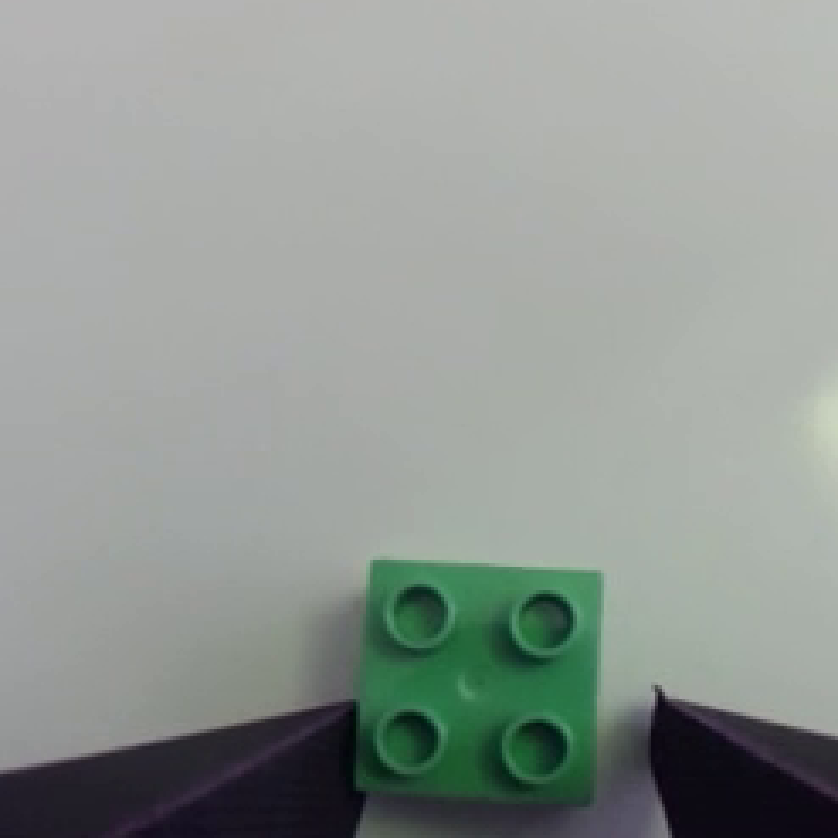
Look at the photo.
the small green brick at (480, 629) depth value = 10 cm
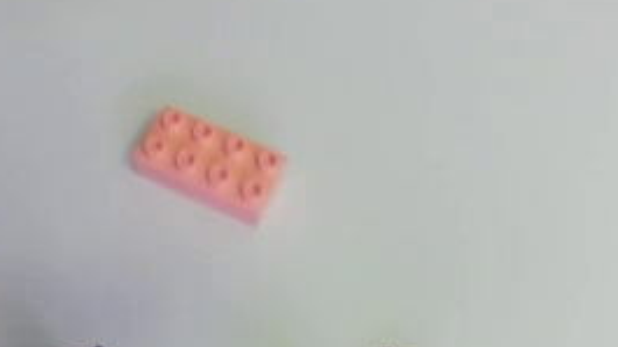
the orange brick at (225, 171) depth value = 23 cm
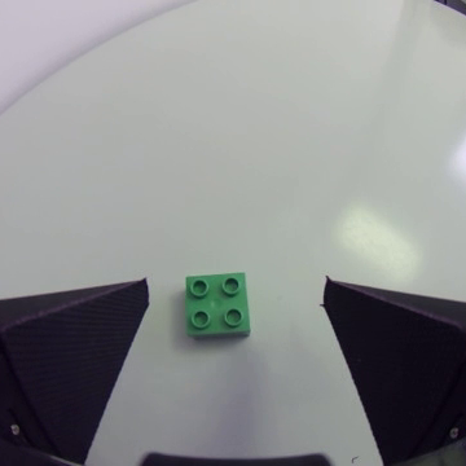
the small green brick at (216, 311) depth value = 14 cm
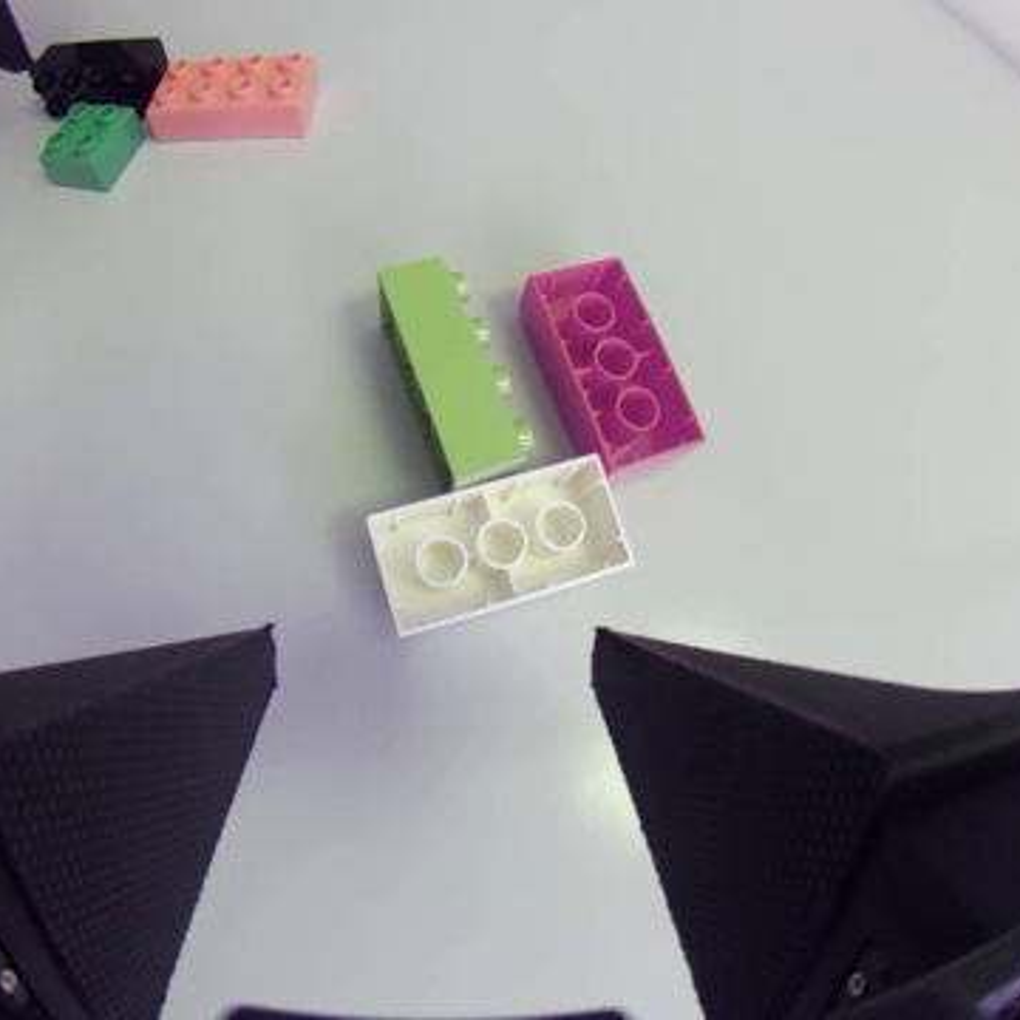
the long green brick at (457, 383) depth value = 16 cm
